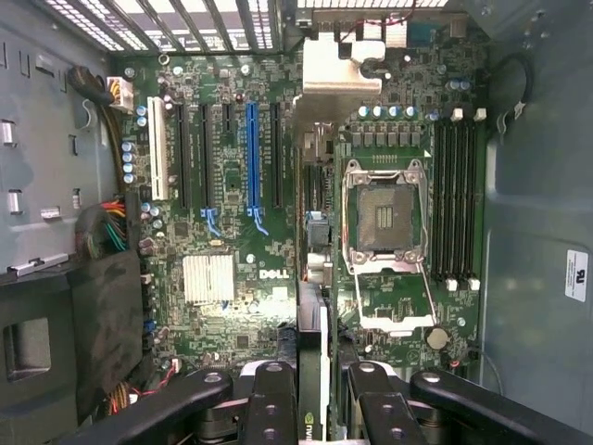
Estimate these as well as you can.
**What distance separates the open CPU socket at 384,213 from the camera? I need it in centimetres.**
Estimated at 32.7 centimetres.

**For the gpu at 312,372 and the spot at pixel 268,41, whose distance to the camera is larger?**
The spot at pixel 268,41 is deeper.

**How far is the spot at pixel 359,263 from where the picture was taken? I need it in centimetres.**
32.5 centimetres from the camera.

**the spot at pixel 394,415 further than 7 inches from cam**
no

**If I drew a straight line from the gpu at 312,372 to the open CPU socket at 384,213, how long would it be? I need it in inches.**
It's about 8.7 inches.

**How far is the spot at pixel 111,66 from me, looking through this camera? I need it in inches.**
The depth is 12.2 inches.

